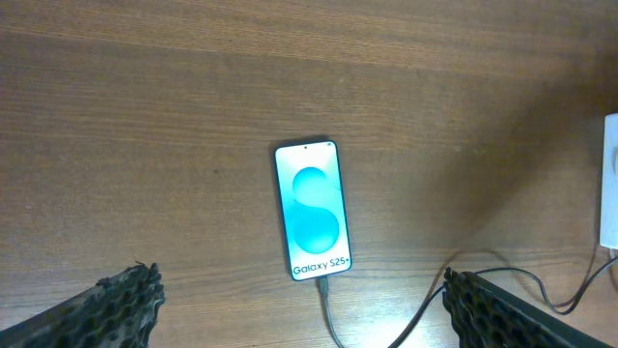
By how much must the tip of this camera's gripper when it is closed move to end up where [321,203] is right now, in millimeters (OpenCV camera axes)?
(15, 0, 273)

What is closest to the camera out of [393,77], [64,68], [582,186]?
[64,68]

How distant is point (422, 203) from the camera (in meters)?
0.411

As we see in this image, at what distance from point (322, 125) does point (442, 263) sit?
0.246 meters

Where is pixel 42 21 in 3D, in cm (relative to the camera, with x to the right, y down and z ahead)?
(-26.4, -15.1, 30.8)

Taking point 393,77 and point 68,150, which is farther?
point 393,77

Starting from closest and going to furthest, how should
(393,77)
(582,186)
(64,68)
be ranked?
(64,68)
(393,77)
(582,186)

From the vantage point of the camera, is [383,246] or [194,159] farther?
[383,246]

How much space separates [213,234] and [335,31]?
0.914 feet

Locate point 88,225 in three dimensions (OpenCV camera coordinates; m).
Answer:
(-0.228, 0.053, 0.321)

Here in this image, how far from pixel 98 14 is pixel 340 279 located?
394mm

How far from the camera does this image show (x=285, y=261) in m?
0.369

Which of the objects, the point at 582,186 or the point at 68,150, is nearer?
the point at 68,150

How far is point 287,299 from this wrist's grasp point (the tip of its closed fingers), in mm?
299

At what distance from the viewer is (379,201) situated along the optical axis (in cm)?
39.6

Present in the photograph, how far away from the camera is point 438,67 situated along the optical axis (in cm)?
41.3

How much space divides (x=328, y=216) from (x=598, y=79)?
1.566ft

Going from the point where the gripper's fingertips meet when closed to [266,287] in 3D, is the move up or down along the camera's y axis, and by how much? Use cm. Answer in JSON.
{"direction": "down", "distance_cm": 9.8}

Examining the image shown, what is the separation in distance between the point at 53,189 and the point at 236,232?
0.187m

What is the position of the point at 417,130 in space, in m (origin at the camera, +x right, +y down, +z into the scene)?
(0.141, -0.057, 0.407)

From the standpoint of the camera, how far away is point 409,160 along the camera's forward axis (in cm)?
40.5

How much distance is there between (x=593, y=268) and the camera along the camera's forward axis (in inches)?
19.04

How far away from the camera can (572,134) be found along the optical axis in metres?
0.468

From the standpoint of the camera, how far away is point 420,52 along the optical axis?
40.6 centimetres

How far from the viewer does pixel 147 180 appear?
0.333 m

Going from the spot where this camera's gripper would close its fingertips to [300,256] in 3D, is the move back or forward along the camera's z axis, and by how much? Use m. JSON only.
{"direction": "forward", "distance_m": 0.270}

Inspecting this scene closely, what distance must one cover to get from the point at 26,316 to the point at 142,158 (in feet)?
0.628
